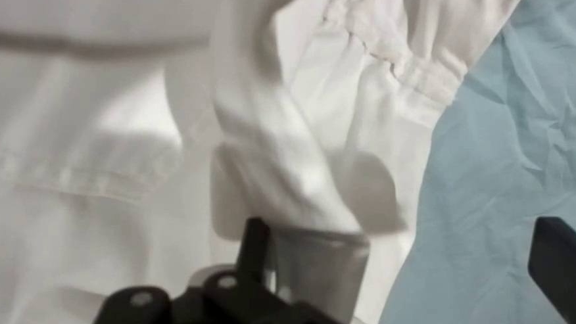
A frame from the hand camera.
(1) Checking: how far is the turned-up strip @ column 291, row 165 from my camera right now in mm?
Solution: 137 millimetres
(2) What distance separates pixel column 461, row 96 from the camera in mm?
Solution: 354 millimetres
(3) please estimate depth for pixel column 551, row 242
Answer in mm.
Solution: 142 millimetres
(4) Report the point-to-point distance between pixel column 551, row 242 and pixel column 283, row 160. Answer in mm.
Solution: 86 millimetres
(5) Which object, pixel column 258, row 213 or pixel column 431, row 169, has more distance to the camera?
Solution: pixel column 431, row 169
